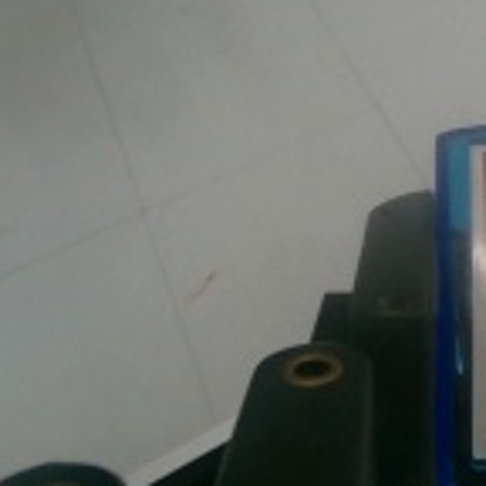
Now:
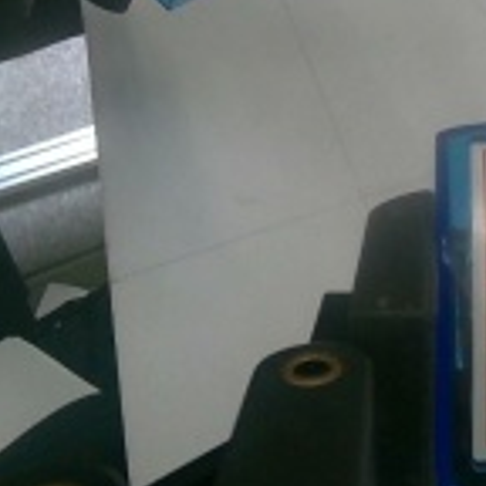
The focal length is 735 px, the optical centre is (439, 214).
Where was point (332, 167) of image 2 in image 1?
[109, 178]
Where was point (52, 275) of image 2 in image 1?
out of view
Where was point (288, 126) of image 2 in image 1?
[60, 132]
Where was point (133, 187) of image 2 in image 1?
out of view
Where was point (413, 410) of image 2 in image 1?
on the gripper
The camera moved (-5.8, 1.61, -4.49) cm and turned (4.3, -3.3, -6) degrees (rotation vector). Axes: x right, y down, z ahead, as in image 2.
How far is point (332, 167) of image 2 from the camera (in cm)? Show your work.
Same point in image 1: (109, 178)
Lens distortion: small
Corrected for the turn = (109, 178) rotated by (-4.3, 3.3, 6) degrees = (162, 202)
Disparity in x = 162 - 332 = -170 px
Pixels from centre = 162 - 439 = -277 px
Depth = (focal length * move right - pixels from centre * move ahead) / disparity = (735 * (-5.8) - (-277) * (-4.49)) / (-170) = (-4263 - 1243.73) / (-170) = -5506.73 / (-170) = 32.4 cm
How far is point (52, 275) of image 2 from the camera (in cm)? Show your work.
Same point in image 1: out of view, so can't triangulate
Depth ~ 120.5 cm
